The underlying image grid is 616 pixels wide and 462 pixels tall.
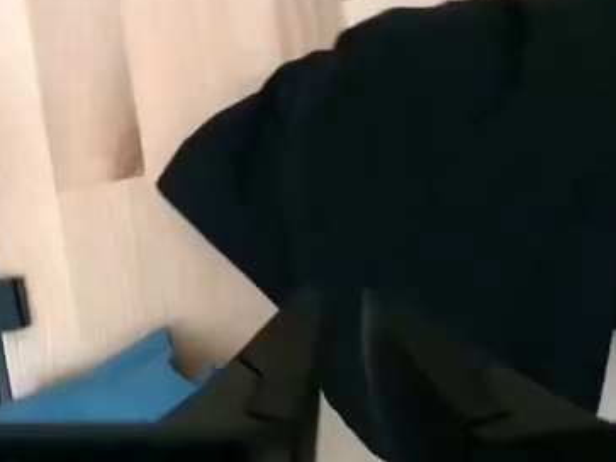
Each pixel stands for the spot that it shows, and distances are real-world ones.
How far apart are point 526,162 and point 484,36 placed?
0.04 meters

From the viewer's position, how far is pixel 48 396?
0.786 feet

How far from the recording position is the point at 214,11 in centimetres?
22.2

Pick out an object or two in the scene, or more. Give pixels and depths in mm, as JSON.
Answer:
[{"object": "black beanie", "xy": [504, 177], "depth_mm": 157}]

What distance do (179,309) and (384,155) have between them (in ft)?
0.39

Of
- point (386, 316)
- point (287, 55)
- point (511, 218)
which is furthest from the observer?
point (287, 55)

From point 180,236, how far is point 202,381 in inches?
2.49

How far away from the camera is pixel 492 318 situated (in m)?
0.17

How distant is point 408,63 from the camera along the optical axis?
16.4cm

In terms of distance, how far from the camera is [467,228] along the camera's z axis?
0.16 metres

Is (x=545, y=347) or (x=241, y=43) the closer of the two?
(x=545, y=347)

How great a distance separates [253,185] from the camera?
0.20m

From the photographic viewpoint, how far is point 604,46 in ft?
0.53

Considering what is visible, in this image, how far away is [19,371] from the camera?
261 millimetres

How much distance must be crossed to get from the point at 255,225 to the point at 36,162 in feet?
0.39

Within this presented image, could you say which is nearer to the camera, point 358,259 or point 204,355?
point 358,259

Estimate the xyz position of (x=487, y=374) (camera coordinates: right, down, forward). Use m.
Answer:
(0.022, 0.018, 0.069)

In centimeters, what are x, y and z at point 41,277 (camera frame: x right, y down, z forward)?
(-12.6, 2.2, 25.3)
